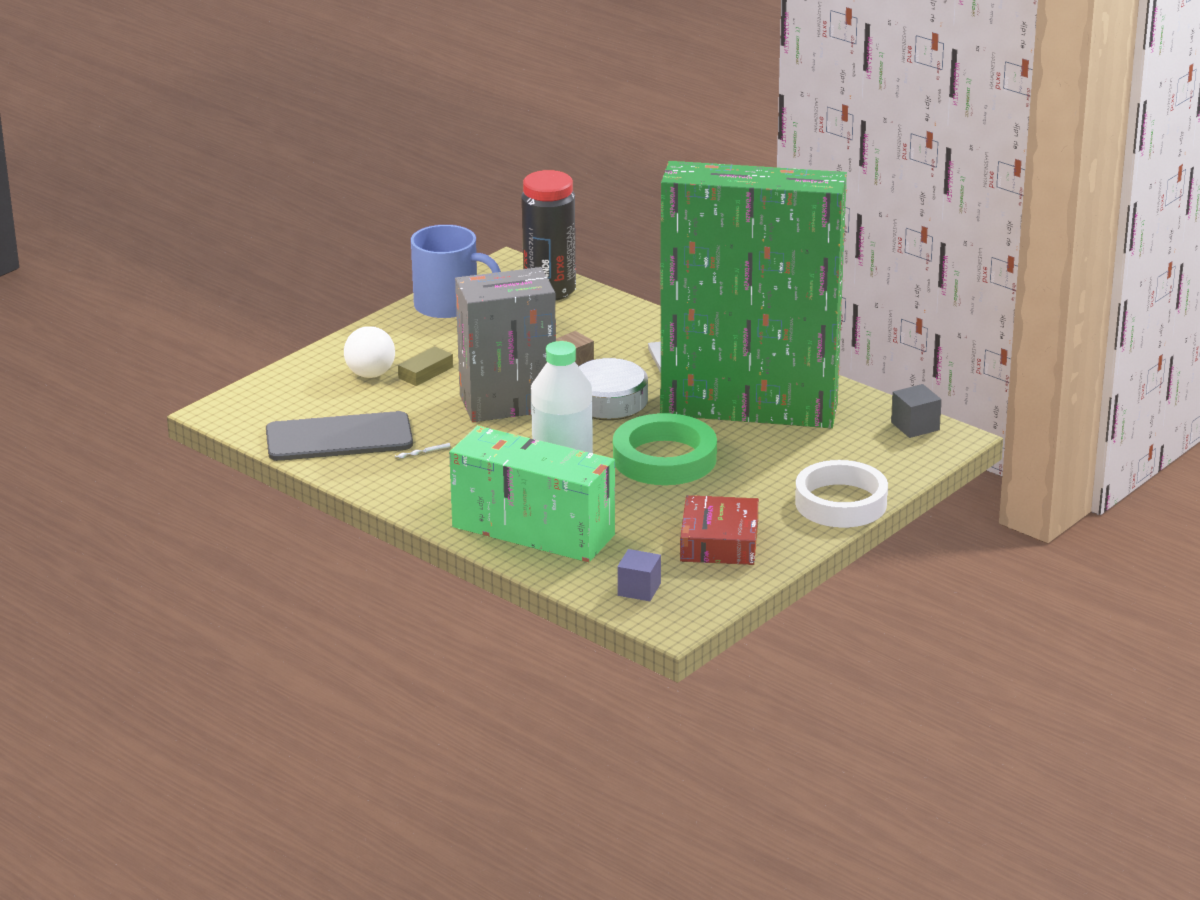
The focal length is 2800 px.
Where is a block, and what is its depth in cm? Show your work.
Location: (425, 366)
Edges: (400, 378), (451, 353)
Apparent span = √((451 - 400)² + (378 - 353)²) = 57 px
True span ≈ 6.6 cm
Distance = focal length · true span / apparent span = 2800 · 6.6 / 57 = 324.2 cm
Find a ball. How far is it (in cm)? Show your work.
Location: (369, 352)
Edges: (344, 352), (394, 352)
Apparent span = 394 - 344 = 50 px
True span ≈ 5.5 cm
Distance = focal length · true span / apparent span = 2800 · 5.5 / 50 = 308.0 cm
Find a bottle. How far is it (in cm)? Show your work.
Location: (562, 401)
Edges: (560, 341), (562, 445)
Apparent span = √((562 - 560)² + (445 - 341)²) = 104 px
True span ≈ 10.8 cm
Distance = focal length · true span / apparent span = 2800 · 10.8 / 104 = 290.8 cm
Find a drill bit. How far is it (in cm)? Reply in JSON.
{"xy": [425, 450], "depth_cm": 298.4}
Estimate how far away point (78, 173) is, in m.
5.42
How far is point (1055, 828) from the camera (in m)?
3.63
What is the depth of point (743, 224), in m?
2.92
